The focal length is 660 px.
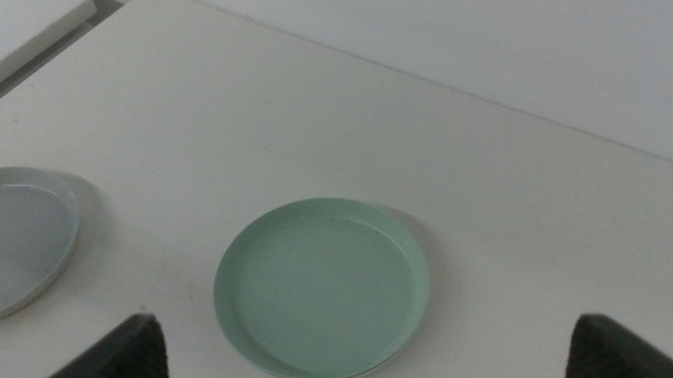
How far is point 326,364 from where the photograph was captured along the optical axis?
0.531 meters

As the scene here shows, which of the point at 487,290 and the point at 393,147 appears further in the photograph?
the point at 393,147

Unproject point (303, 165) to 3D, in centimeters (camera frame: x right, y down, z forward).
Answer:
(-3.5, -2.5, 68.7)

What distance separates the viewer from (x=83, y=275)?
0.607 m

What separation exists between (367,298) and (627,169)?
296mm

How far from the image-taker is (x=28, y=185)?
0.685 m

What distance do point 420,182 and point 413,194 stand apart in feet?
0.057

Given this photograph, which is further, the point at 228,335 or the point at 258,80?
the point at 258,80

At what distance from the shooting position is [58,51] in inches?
34.58

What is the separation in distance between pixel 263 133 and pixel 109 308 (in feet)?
0.825

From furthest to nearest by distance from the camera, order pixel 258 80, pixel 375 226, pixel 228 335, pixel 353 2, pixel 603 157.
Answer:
pixel 258 80, pixel 353 2, pixel 603 157, pixel 375 226, pixel 228 335

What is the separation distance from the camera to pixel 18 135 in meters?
0.740

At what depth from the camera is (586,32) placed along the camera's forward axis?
60.5cm

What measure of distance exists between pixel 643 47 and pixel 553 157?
0.136 meters

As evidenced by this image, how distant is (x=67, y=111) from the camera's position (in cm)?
76.3

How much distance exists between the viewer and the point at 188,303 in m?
0.582

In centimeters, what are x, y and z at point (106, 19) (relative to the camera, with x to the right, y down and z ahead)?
(-30.9, -22.7, 88.1)

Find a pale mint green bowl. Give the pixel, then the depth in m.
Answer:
[320, 290], 0.577 m
